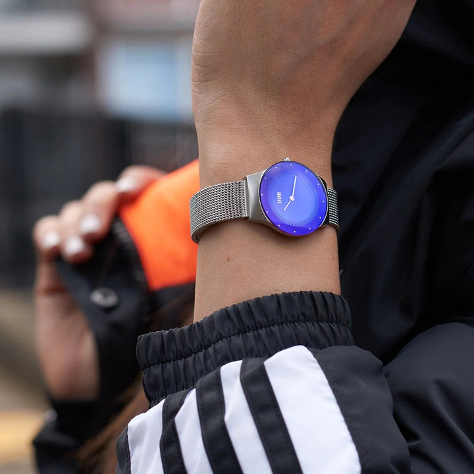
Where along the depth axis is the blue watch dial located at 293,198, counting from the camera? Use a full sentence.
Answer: The blue watch dial located at 293,198 lies at roughly 42.6 centimeters from the camera.
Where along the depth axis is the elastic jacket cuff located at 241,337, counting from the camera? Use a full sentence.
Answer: The elastic jacket cuff located at 241,337 lies at roughly 40.6 centimeters from the camera.
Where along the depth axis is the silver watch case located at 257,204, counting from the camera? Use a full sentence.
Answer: The silver watch case located at 257,204 lies at roughly 41.3 centimeters from the camera.
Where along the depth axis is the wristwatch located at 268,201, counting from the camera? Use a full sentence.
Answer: The wristwatch located at 268,201 lies at roughly 41.7 centimeters from the camera.
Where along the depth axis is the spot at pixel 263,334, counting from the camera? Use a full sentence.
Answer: The spot at pixel 263,334 lies at roughly 40.6 centimeters from the camera.
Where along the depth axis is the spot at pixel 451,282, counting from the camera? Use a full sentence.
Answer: The spot at pixel 451,282 lies at roughly 43.9 centimeters from the camera.
